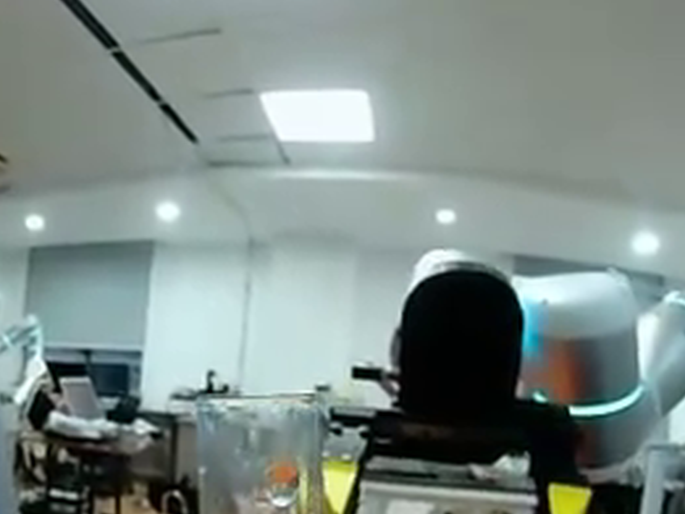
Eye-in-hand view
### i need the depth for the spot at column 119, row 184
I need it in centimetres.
411.9 cm.

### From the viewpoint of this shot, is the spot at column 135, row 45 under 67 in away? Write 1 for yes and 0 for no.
0

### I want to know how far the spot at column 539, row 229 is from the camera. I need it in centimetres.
463.9 cm.

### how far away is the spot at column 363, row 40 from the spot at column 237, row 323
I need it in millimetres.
3458 mm.

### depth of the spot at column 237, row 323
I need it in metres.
5.340 m.

